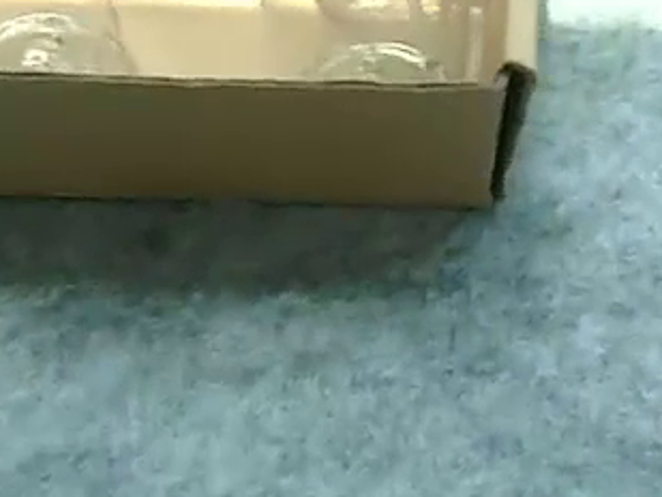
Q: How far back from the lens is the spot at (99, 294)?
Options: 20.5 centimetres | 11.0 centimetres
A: 20.5 centimetres
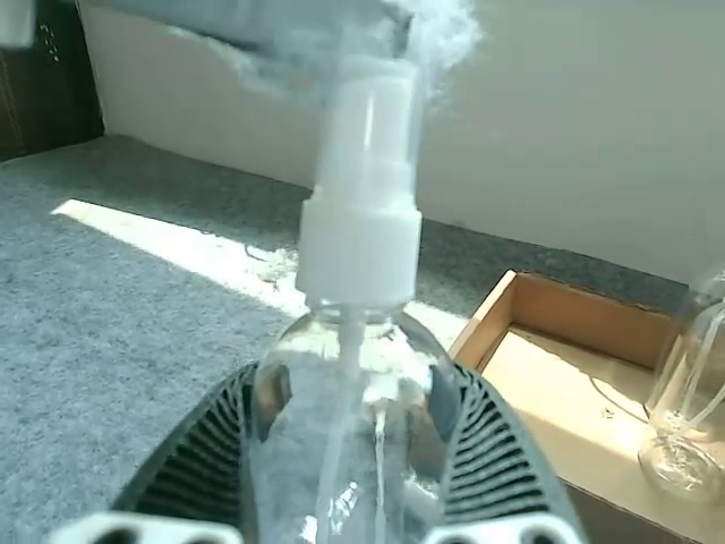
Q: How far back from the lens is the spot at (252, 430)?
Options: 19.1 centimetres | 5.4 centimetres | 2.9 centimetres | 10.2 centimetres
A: 10.2 centimetres
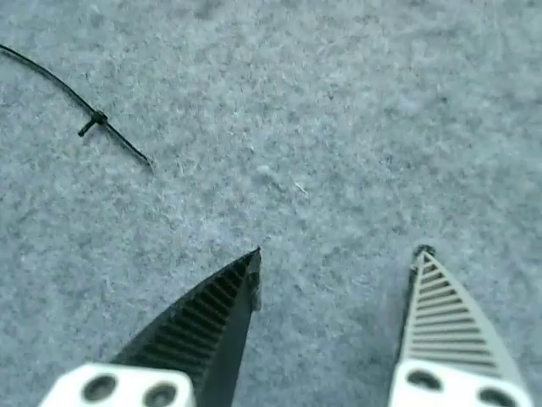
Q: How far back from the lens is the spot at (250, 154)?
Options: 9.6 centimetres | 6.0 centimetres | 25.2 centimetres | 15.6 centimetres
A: 15.6 centimetres
